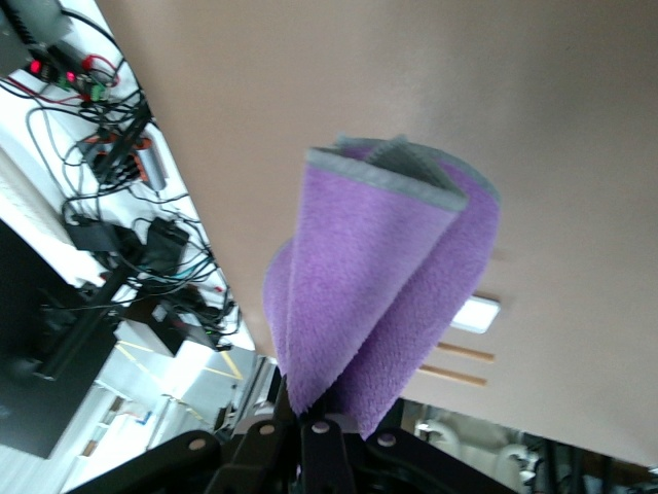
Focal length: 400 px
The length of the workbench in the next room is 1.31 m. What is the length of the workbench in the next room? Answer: The workbench in the next room is 1.31 m long.
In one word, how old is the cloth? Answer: Unknown
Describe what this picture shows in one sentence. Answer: A gripper holds a folded purple cloth with grey edging in front of a plain tan surface, with tangled black cables and electronics off to the left.
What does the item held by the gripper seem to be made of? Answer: It seems to be made of soft, fuzzy fabric, like microfiber.
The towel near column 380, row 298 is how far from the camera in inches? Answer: 5.1 inches
